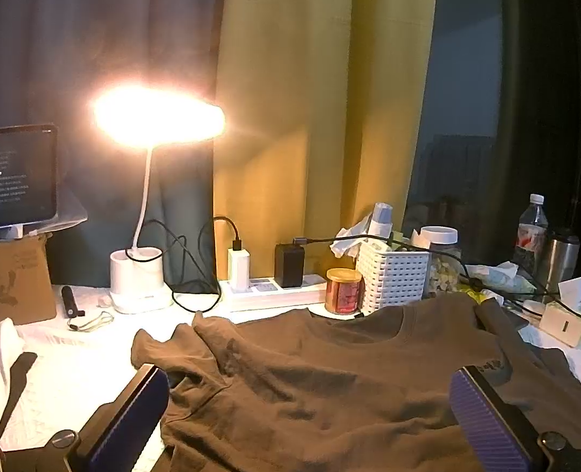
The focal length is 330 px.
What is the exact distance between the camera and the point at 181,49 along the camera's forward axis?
419 millimetres

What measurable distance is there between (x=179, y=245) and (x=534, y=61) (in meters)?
1.21

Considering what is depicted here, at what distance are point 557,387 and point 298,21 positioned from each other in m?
0.60

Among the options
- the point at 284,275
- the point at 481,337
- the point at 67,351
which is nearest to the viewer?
the point at 67,351

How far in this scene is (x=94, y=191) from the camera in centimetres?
46.1

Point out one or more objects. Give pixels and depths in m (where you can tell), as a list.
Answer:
- lit white desk lamp (147, 144)
- brown cotton T-shirt (341, 430): 0.263 m

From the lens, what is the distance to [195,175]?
50.5cm

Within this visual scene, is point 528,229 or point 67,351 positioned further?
point 528,229

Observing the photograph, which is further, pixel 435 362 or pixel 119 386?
pixel 435 362

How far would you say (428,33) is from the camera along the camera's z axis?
42.3cm

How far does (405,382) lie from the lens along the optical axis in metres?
0.33

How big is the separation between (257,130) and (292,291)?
259 mm

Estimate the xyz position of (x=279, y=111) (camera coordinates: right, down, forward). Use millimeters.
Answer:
(-17, -187, 471)

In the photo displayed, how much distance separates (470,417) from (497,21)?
131.9cm

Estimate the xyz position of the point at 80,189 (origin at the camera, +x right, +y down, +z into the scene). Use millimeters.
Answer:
(-338, -83, 453)

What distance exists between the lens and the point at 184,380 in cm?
27.8

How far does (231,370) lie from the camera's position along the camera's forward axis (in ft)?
1.07

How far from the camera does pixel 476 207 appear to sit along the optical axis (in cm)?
89.3
